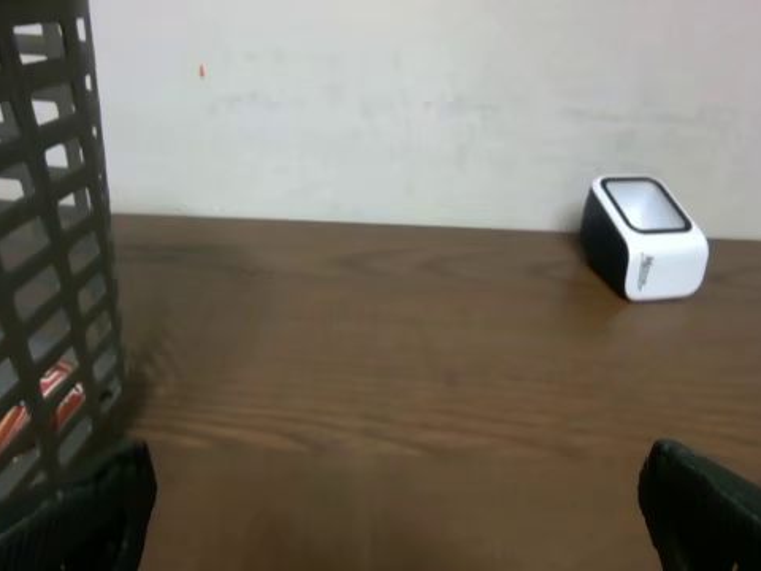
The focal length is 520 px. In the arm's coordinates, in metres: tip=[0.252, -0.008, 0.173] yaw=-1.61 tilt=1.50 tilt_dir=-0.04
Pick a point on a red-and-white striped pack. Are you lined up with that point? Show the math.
Red-and-white striped pack: pixel (5, 429)
Where the gripper would land if lowered vertically: below the image
Error right in the image ≈ -0.149 m
Error up in the image ≈ 0.080 m
Image right, in the arm's axes = (cos(yaw), sin(yaw)) = (cos(-1.61), sin(-1.61)) = (-0.039, -0.999)
Image up, in the arm's axes = (-sin(yaw), cos(yaw)) = (0.999, -0.039)
Move = error right × image right + error up × image up = -0.149 × (-0.039, -0.999) + 0.080 × (0.999, -0.039) = (0.086, 0.146) m
New position = tip + move = (0.252, -0.008) + (0.086, 0.146) = (0.338, 0.138) m
Length of the move = √(0.086² + 0.146²) = 0.169 m
Lined up (within 0.02 m)? 0.169 ≥ 0.02, so no
